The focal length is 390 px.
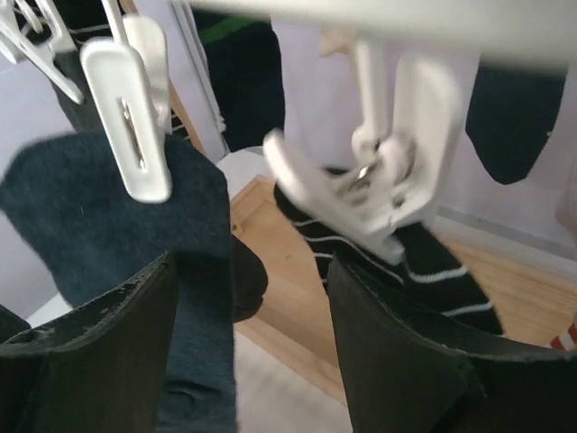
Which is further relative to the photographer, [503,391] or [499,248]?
[499,248]

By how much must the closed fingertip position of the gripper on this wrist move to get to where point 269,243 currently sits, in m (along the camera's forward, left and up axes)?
(0.473, 0.019, -0.026)

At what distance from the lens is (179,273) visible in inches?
6.00

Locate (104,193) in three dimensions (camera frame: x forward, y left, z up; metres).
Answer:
(0.136, 0.067, 0.008)

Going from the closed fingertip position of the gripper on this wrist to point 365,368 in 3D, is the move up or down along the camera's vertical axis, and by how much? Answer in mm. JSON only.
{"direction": "down", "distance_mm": 23}

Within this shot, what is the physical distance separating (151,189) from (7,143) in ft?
1.994

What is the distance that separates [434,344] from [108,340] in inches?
2.45

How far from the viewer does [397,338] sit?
0.268 feet

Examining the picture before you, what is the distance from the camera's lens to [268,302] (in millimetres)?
544

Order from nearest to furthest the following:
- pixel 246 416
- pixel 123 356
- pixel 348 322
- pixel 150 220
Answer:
pixel 123 356, pixel 348 322, pixel 150 220, pixel 246 416

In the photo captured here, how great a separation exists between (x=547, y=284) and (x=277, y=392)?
33.5cm

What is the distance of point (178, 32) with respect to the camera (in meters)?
0.722

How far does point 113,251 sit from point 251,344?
399 millimetres

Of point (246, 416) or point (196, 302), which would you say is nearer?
point (196, 302)

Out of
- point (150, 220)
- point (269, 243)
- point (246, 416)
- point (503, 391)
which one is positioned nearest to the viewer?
point (503, 391)

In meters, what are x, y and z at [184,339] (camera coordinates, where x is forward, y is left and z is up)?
(0.166, 0.046, -0.054)

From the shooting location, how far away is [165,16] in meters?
0.692

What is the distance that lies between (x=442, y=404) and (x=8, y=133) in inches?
28.03

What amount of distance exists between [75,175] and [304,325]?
418 millimetres

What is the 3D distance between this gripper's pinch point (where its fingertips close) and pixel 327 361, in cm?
31.2

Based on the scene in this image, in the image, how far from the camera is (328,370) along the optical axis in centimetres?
42.6

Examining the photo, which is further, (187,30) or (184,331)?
(187,30)

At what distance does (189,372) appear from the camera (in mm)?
176

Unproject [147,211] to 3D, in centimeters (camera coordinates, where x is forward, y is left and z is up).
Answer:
(14.1, 5.3, 0.2)

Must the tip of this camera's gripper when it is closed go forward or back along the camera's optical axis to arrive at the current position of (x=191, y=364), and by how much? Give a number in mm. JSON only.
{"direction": "forward", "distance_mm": 25}

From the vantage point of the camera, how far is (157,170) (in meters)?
0.128

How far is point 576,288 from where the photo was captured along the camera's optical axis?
0.448 metres
